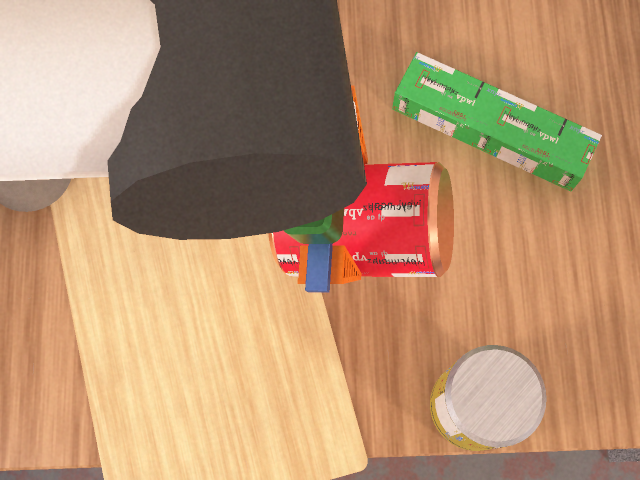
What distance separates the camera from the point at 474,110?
757mm

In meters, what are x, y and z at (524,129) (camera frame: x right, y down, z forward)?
(0.180, -0.097, 0.752)

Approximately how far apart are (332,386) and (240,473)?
10.5cm

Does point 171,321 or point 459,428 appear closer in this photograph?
point 459,428

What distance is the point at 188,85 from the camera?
300mm

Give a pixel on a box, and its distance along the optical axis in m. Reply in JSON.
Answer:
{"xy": [495, 122], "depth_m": 0.754}

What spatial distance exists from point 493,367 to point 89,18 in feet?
1.382

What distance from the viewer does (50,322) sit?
752 mm

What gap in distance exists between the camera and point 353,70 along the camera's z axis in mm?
811

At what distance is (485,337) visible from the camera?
742 mm

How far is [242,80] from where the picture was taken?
0.300m

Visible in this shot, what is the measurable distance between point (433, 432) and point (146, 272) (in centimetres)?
28.6

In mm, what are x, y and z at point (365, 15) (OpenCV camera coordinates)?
(44, -217, 826)

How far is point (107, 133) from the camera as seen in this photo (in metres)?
0.311

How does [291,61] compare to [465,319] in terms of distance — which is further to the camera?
[465,319]

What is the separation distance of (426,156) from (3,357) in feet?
1.368

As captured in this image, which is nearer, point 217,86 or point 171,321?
point 217,86

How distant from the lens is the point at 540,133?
750 millimetres
